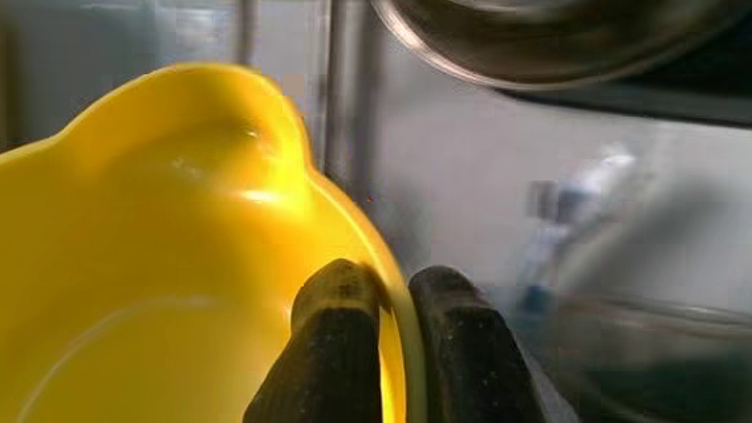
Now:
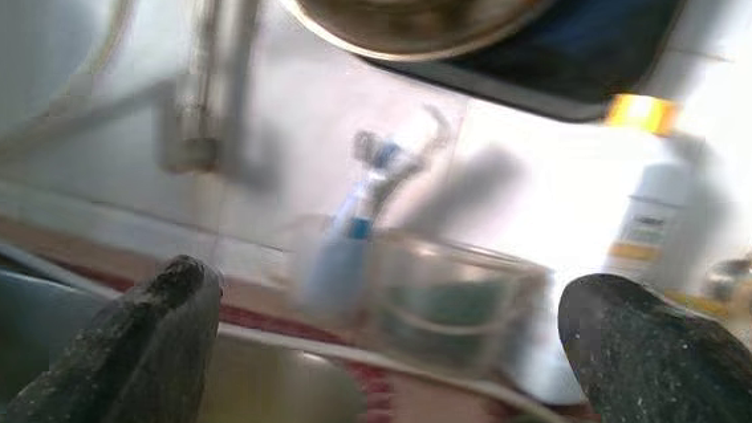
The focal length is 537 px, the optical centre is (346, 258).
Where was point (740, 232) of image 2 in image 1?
out of view
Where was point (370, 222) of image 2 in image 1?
[550, 288]
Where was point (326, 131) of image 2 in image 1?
[469, 184]
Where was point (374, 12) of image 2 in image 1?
[526, 36]
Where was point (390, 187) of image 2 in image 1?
[573, 244]
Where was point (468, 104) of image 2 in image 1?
[652, 129]
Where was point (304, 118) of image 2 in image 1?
[441, 172]
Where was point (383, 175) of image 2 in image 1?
[565, 232]
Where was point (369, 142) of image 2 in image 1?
[544, 196]
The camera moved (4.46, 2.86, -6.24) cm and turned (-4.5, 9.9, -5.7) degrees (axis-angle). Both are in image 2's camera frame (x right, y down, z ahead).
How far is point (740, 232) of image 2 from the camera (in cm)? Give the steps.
Same point in image 1: out of view, so can't triangulate
Depth by eye ≈ 43.8 cm
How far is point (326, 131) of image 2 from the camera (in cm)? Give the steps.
Same point in image 1: (469, 184)
Lens distortion: small
With the camera's turn undone = (469, 184) rotated by (4.5, -9.9, 5.7) degrees = (384, 151)
Disparity in x = 384 − 326 = 58 px
Pixels from centre = 384 − 346 = 38 px
Depth = (focal length × move right − pixels from centre × move ahead) / disparity = (537 × 4.46 − 38 × (-6.24)) / 58 = (2395.02 − (-237.12)) / 58 = 2632.14 / 58 = 45.4 cm
